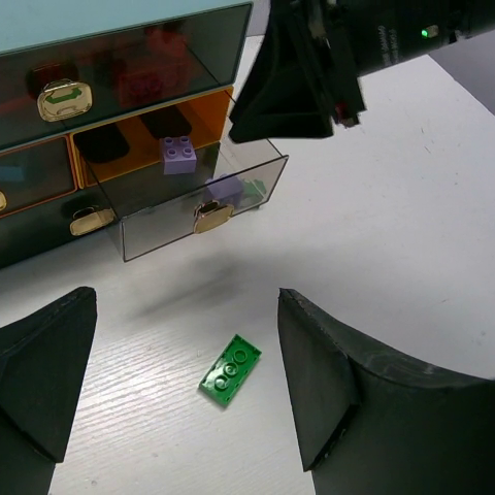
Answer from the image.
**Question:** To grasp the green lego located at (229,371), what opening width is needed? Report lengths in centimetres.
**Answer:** 3.1

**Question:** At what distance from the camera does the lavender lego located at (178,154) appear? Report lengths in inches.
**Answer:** 15.6

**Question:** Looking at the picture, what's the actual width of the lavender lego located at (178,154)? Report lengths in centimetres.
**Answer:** 3.3

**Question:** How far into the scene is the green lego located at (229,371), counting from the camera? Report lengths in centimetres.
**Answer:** 39.2

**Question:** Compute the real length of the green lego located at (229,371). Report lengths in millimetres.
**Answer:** 66

